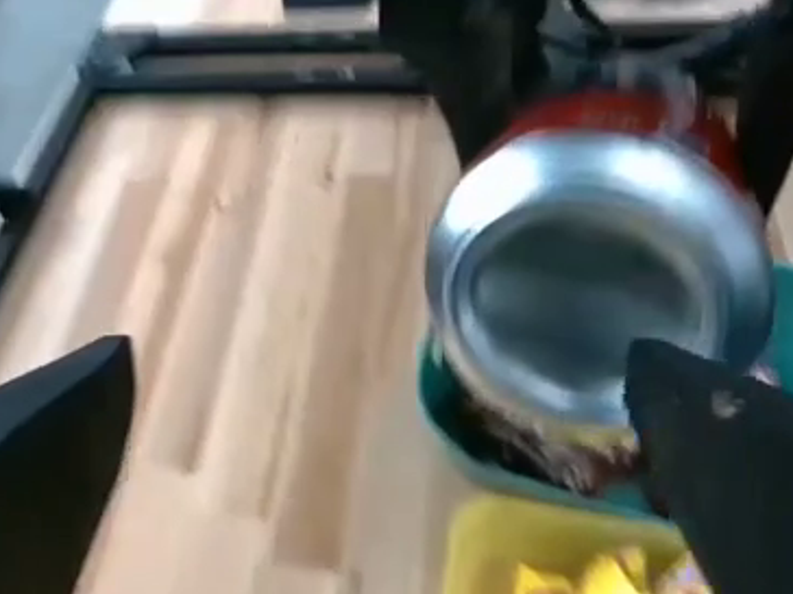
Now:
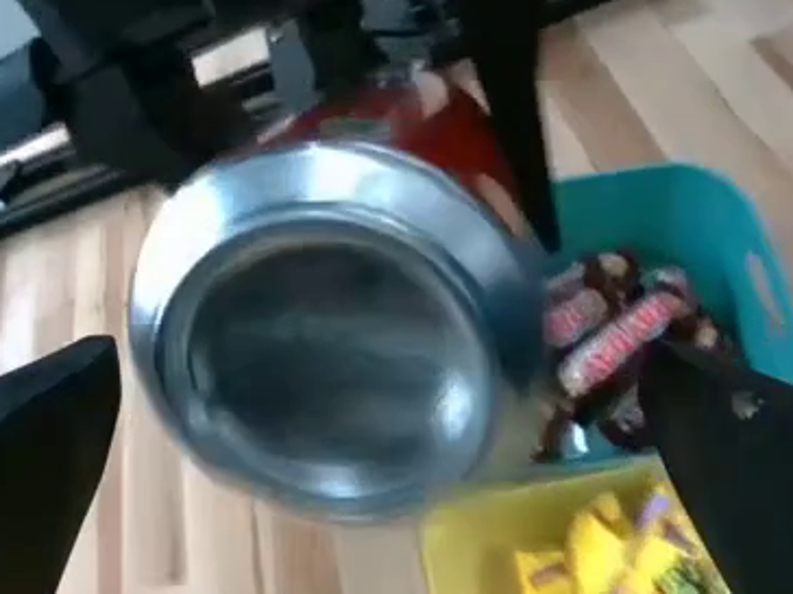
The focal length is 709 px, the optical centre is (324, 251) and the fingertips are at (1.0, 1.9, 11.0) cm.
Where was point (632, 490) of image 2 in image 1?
[660, 554]
